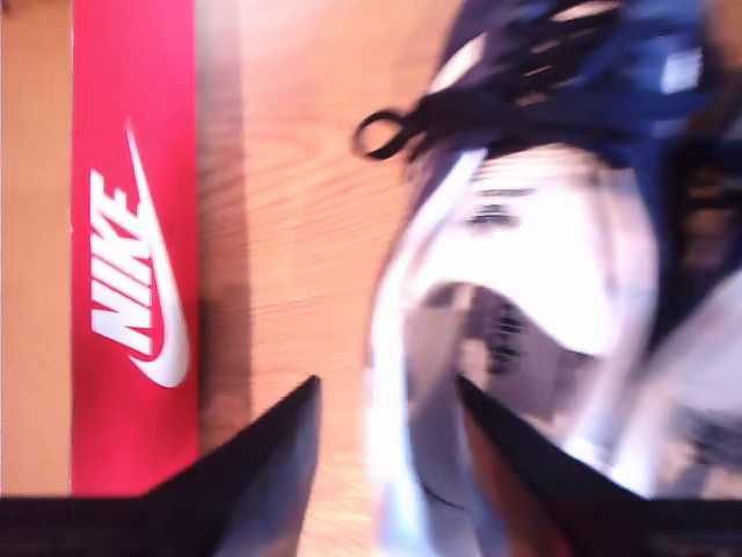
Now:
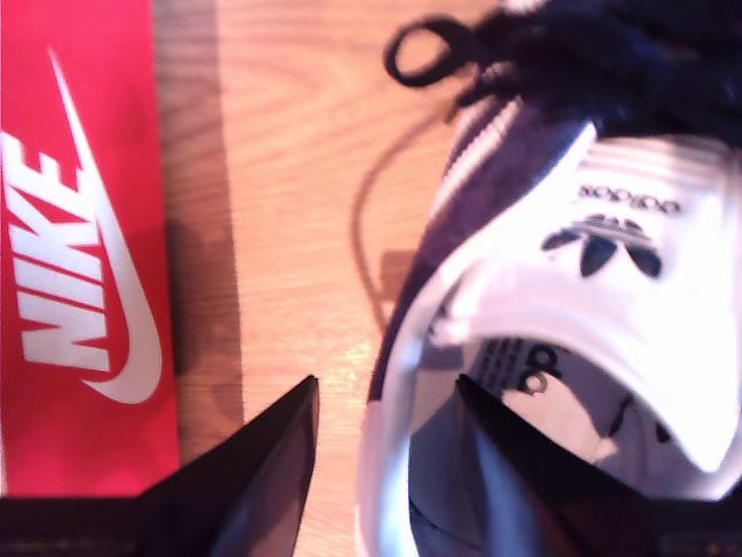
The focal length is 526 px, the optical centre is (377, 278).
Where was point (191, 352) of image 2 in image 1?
[213, 356]
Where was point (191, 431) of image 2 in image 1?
[210, 423]
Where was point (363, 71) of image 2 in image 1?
[348, 137]
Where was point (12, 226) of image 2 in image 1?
[92, 234]
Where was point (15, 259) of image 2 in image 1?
[92, 257]
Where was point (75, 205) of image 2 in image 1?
[135, 227]
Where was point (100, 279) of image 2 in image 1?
[148, 283]
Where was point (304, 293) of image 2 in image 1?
[302, 304]
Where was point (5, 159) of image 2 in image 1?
[91, 188]
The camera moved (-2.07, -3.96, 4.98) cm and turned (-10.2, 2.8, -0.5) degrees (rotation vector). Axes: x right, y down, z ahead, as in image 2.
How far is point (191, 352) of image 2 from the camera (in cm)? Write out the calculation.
Same point in image 1: (213, 356)
Lens distortion: small
With the camera's turn undone = (213, 356) rotated by (10.2, -2.8, 0.5) degrees = (186, 261)
Parallax in y = 261 - 352 = -91 px
Pixels from centre = 261 - 278 = -17 px
Depth = (focal length * move down - pixels from centre * move ahead) / parallax = (526 * (-3.96) - (-17) * 4.98) / (-91) = (-2082.96 - (-84.66)) / (-91) = -1998.3 / (-91) = 22.0 cm
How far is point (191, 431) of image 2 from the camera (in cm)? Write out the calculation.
Same point in image 1: (210, 423)
Lens distortion: small
With the camera's turn undone = (210, 423) rotated by (10.2, -2.8, 0.5) degrees = (186, 326)
Parallax in y = 326 - 431 = -105 px
Pixels from centre = 326 - 278 = 48 px
Depth = (focal length * move down - pixels from centre * move ahead) / parallax = (526 * (-3.96) - 48 * 4.98) / (-105) = (-2082.96 - 239.04) / (-105) = -2322 / (-105) = 22.1 cm
